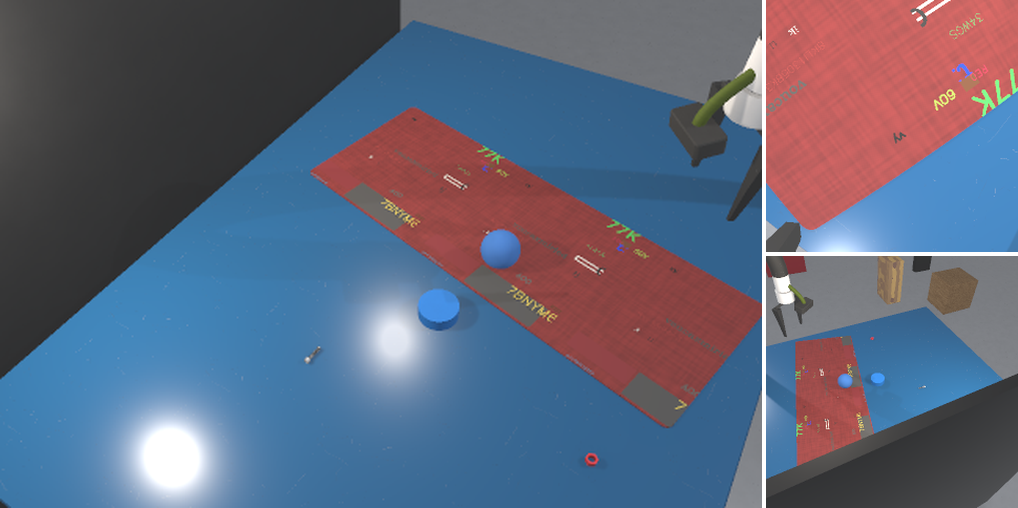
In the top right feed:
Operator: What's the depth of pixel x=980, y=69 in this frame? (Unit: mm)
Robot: I'd say 254 mm.
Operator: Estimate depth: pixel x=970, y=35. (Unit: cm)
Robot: Depth: 24.8 cm.
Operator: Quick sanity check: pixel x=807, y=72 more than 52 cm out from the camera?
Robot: No.
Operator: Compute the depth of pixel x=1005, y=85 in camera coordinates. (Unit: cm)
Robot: Maybe 25.7 cm.
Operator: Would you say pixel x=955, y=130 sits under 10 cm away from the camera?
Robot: No.
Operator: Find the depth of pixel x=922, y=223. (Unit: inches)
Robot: 11.0 in from the camera.
